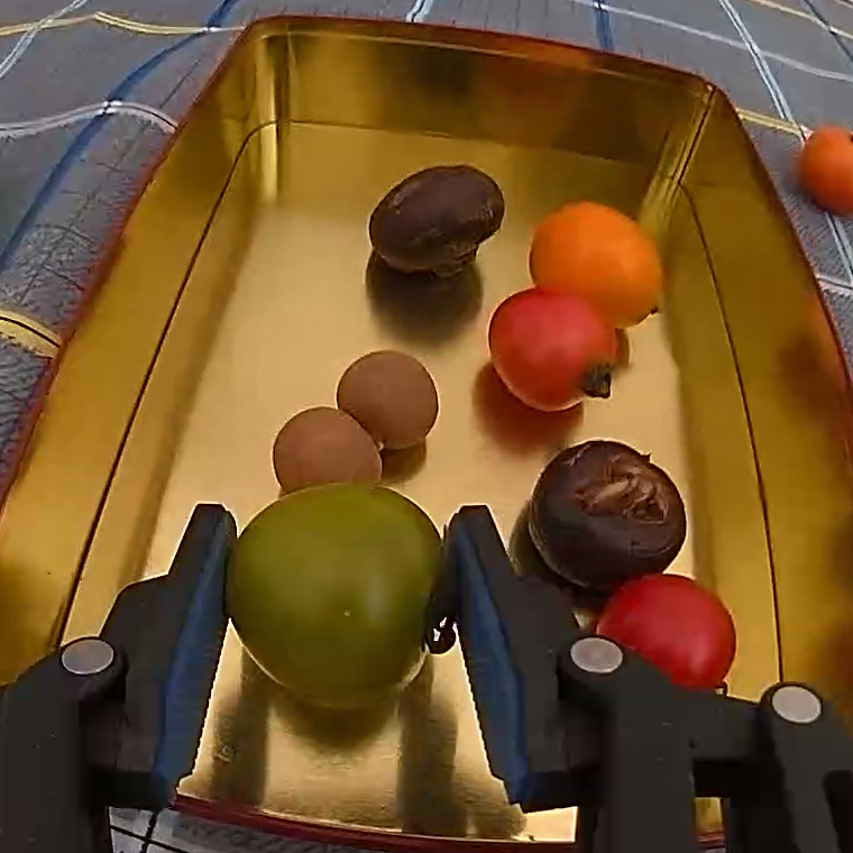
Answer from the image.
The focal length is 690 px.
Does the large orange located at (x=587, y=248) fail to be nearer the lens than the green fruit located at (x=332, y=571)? Yes
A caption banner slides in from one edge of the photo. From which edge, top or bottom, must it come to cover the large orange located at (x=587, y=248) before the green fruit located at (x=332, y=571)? Top
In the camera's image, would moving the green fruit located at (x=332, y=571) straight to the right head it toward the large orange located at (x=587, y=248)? Yes
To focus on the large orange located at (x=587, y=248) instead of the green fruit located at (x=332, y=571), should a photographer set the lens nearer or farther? Farther
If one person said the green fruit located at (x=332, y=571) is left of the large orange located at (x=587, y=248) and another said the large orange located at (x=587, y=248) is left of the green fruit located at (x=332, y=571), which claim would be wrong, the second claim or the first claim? The second claim
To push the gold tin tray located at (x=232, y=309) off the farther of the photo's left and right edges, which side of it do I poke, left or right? Left
